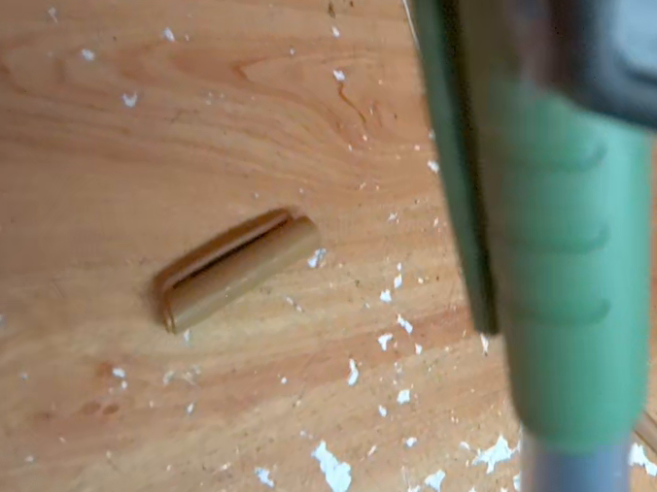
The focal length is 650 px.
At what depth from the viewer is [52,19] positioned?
0.254 m

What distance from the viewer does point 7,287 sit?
0.237m

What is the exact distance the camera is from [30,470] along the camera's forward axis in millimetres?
231

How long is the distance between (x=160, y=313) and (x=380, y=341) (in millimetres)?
80

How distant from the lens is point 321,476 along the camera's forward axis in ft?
0.854

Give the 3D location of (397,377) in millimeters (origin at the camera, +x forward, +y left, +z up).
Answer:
(279, -31, -50)

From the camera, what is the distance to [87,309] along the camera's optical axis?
243mm

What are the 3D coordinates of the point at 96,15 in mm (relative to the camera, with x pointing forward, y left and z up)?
(259, 73, 75)

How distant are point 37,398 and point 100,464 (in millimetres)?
26

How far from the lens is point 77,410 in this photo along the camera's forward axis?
237 mm

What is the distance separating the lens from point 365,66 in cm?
29.8

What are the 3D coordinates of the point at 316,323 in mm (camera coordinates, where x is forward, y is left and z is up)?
(270, 1, -27)

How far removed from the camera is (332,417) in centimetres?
26.6

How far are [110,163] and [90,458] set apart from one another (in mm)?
87

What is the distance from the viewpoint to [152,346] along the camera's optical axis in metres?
0.248

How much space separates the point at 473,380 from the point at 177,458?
11.9 centimetres

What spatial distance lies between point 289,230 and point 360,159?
0.048 metres
